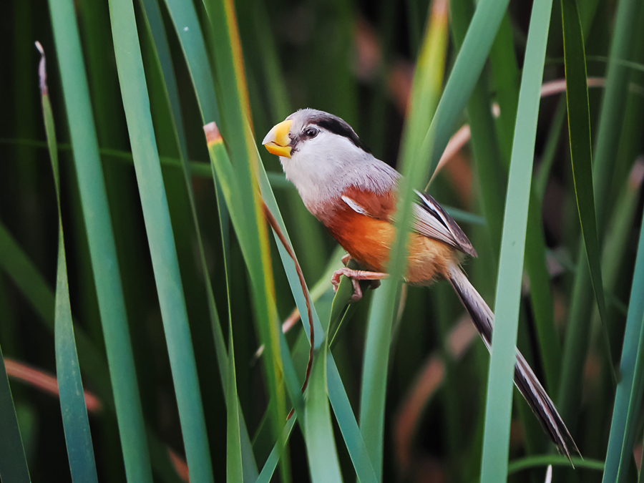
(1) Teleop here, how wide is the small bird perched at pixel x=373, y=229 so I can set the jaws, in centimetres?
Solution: 4.8cm
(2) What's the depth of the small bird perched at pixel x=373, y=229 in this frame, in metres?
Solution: 0.186m
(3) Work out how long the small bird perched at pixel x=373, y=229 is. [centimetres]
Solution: 16.7cm
